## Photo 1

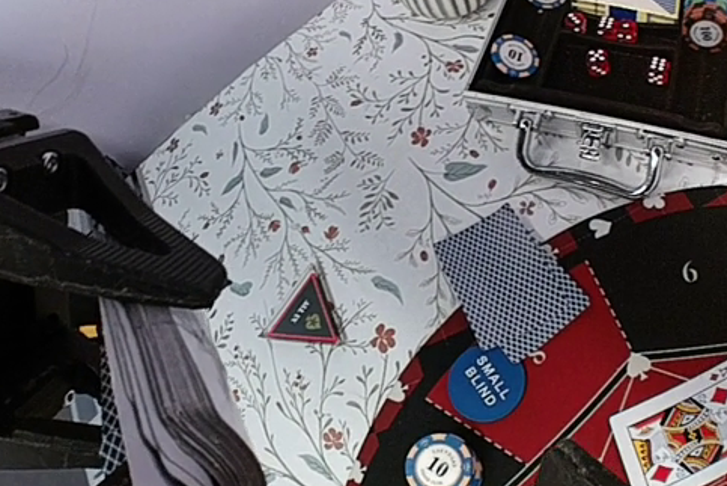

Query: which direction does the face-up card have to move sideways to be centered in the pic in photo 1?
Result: left
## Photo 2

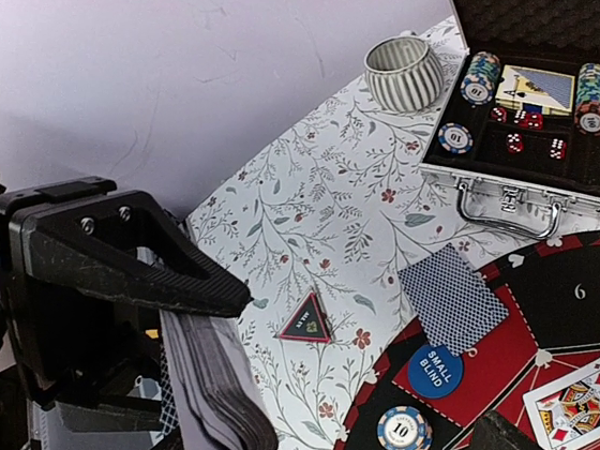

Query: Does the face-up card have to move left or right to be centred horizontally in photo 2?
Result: left
